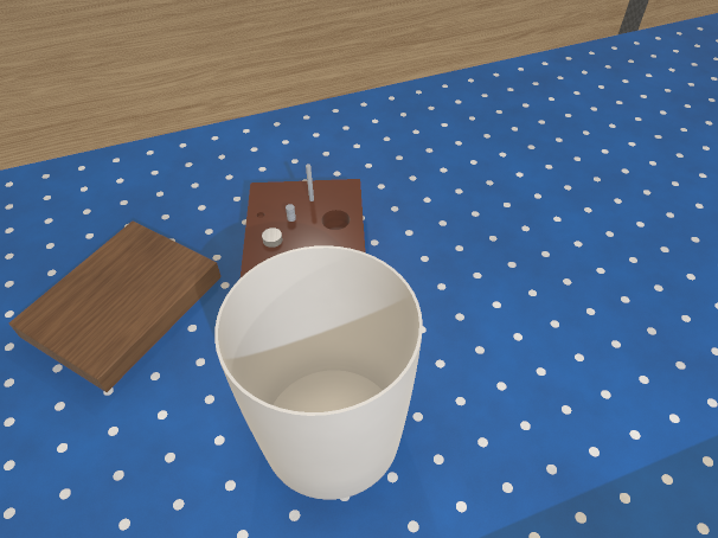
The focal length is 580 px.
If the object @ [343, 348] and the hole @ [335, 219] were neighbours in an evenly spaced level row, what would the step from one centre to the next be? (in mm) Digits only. 189
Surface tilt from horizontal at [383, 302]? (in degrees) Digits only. 88
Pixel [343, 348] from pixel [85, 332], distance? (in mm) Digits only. 211
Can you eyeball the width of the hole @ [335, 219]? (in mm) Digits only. 26
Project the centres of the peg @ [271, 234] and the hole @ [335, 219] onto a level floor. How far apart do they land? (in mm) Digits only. 61
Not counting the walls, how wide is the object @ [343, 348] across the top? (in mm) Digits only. 114
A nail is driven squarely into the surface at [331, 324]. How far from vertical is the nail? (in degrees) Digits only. 87
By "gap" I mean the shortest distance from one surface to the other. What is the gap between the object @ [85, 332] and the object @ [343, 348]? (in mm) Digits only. 117
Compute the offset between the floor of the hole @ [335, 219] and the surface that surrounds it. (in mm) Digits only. 13
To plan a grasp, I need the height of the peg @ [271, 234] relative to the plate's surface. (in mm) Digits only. 7
